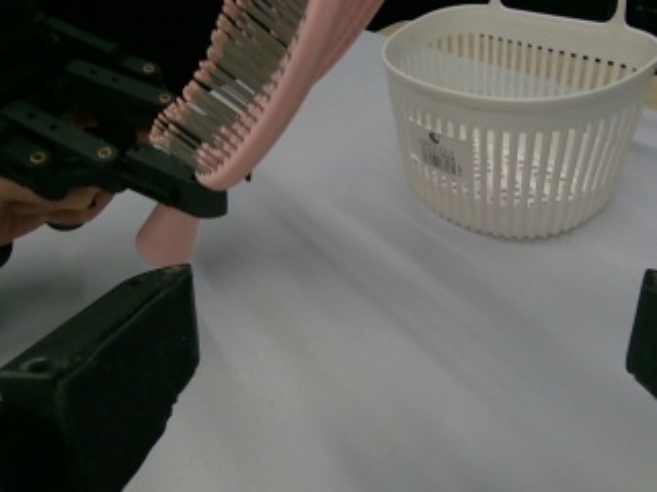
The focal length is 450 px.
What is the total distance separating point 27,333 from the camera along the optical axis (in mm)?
322

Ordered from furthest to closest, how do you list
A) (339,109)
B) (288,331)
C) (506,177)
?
1. (339,109)
2. (288,331)
3. (506,177)

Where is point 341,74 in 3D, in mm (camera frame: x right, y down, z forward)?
(16, -195, 507)

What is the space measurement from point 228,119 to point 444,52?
0.727ft

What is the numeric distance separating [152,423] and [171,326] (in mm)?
16

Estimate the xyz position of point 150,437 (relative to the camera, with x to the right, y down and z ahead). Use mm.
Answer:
(-28, 31, 74)

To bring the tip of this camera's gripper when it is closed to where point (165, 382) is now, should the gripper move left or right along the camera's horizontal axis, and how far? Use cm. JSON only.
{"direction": "left", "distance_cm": 4.6}

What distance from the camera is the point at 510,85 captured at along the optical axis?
31.8cm

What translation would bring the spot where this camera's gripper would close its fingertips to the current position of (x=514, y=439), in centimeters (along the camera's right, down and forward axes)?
(6.5, 8.1, 8.2)

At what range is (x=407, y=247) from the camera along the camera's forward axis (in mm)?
292

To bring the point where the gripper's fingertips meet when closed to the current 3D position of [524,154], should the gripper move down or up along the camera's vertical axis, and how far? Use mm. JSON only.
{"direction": "up", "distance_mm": 54}

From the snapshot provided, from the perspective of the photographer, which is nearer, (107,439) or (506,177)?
(107,439)

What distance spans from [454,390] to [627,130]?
0.167 m

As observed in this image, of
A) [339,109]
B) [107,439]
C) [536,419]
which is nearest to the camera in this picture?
[107,439]

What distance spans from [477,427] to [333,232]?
0.538ft

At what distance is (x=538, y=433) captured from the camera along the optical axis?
0.192 metres

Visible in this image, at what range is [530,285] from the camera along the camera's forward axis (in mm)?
248

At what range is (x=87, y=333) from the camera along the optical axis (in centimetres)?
6.6

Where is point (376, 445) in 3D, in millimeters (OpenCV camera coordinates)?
(23, 94, 207)

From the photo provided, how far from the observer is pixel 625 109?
0.213 metres

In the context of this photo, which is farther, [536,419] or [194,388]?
[194,388]

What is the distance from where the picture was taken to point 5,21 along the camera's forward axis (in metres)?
0.194

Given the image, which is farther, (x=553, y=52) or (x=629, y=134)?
(x=553, y=52)

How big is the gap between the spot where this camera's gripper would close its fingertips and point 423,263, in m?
0.172

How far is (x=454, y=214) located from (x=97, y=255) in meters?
0.278

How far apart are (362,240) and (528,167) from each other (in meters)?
0.120

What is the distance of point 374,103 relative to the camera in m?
0.441
